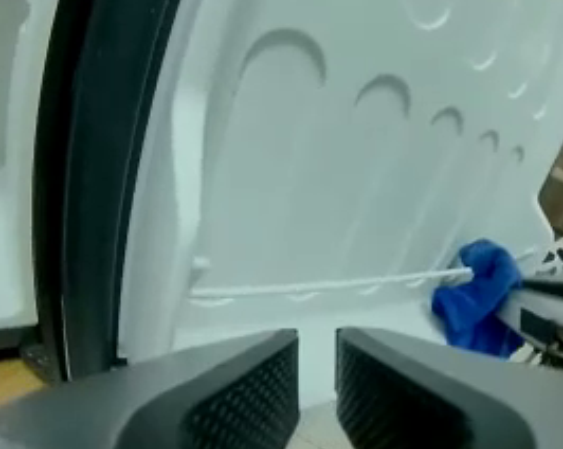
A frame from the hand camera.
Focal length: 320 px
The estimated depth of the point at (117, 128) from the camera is 0.10 metres.
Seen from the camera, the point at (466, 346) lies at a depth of 0.25 metres.
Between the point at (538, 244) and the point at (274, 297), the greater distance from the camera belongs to the point at (538, 244).
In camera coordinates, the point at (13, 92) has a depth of 0.12 metres.
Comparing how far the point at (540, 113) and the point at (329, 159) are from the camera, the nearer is the point at (329, 159).
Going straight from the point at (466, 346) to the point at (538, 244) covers 0.12 metres.
